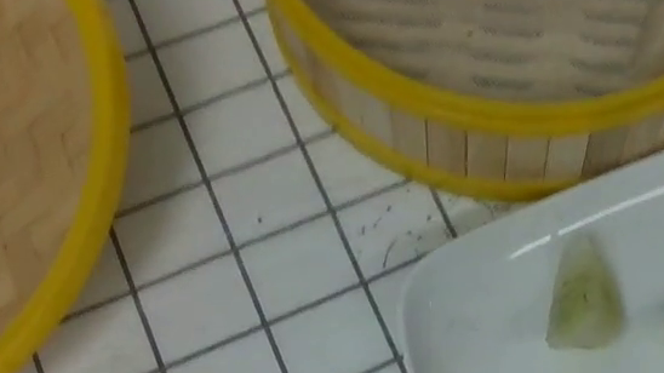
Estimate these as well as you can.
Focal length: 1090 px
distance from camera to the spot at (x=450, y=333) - 46.9 centimeters
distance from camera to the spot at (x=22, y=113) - 50.6 centimeters
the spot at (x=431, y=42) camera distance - 51.5 centimeters
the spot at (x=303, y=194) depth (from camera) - 52.4 centimeters
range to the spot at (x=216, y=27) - 57.4 centimeters
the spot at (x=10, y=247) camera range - 48.8 centimeters
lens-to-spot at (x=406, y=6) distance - 52.5 centimeters
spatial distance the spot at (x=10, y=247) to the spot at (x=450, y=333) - 19.0 centimeters
